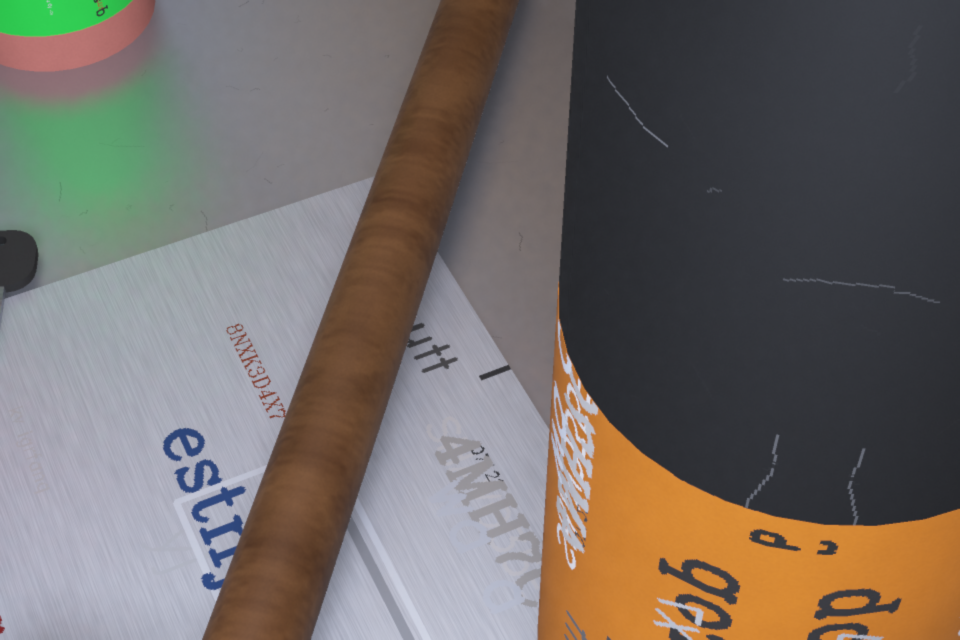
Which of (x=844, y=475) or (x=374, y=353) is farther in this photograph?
(x=374, y=353)

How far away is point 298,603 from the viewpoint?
1.301ft

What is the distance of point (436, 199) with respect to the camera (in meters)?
0.484

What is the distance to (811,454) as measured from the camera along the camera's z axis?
241mm

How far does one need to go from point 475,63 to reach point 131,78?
0.385 feet

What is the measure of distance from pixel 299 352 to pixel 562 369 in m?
0.203

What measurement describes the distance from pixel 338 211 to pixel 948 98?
1.092ft

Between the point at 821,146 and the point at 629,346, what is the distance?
0.194 feet

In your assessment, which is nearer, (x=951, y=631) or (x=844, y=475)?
(x=844, y=475)

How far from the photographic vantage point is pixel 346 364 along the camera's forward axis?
43.9cm

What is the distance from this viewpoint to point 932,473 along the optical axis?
244mm

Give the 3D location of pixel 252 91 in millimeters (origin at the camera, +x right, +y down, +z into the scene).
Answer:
(-74, -75, 546)

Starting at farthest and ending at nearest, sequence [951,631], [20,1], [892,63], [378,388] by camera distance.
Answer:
[20,1]
[378,388]
[951,631]
[892,63]

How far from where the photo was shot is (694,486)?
10.15 inches

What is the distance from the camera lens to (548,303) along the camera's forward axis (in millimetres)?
487

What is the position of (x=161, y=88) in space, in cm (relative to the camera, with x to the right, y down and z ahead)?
(-10.4, -7.6, 54.6)

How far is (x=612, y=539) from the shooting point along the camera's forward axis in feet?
0.940

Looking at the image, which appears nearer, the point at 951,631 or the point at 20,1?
the point at 951,631

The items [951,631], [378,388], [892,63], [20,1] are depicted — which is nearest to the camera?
[892,63]

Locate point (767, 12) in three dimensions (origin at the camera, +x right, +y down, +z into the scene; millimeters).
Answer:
(34, -36, 195)

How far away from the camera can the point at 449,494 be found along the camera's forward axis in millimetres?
443

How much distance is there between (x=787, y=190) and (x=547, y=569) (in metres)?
0.146

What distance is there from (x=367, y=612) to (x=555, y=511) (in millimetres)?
123
